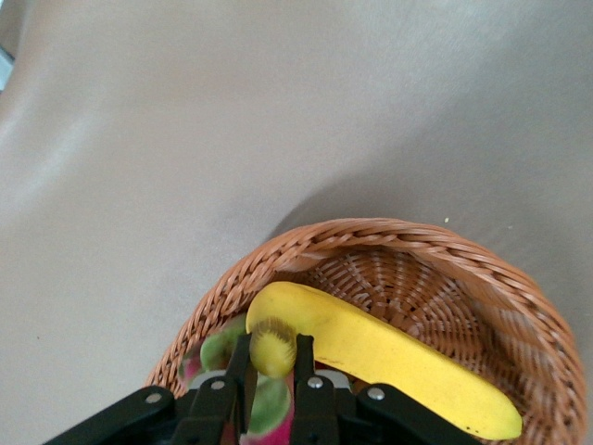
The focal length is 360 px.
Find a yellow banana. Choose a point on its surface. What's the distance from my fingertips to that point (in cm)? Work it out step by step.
Where the fingertips would meet: pixel (275, 354), depth ~ 16.4 cm
Yellow banana: pixel (363, 347), depth ~ 15.9 cm
Ahead = object depth - fingertip depth = 15.9 - 16.4 = -0.5 cm
Right of the fingertips ~ 4.0 cm
Down from the fingertips ~ -0.5 cm
Total distance = sqrt(ahead**2 + right**2 + down**2) = sqrt((-0.5)**2 + 4.0**2 + (-0.5)**2) = 4.1 cm
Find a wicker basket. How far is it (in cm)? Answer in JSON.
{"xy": [422, 278], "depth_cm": 25.4}
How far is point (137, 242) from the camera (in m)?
0.310
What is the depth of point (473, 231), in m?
0.253
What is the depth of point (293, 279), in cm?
25.1
